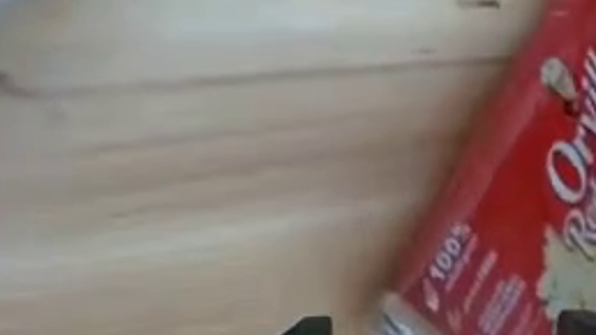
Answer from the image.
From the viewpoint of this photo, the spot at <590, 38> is 23 cm away.
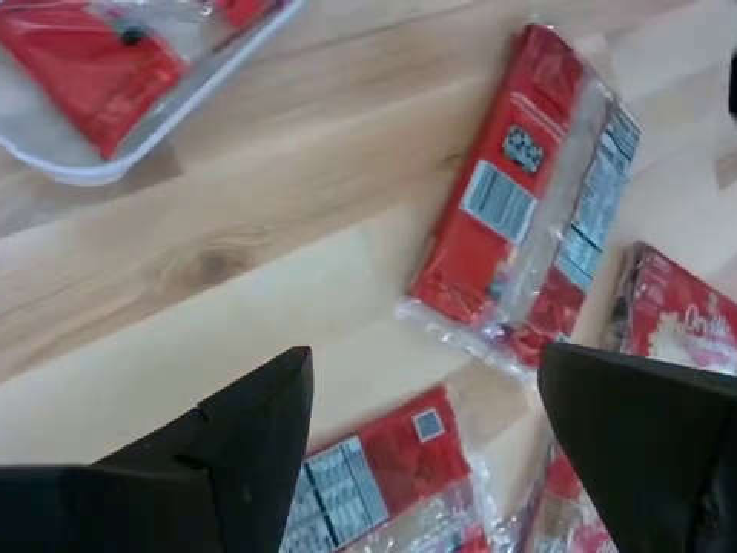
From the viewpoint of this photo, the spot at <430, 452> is 25 cm away.
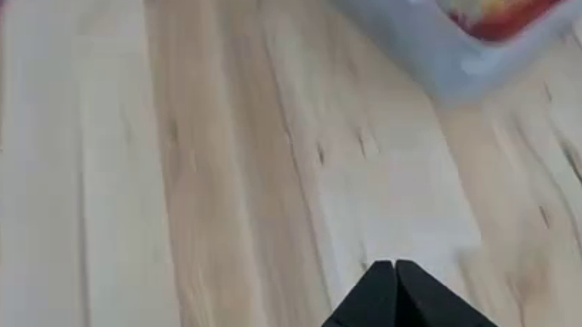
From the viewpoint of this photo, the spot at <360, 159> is 28 cm away.
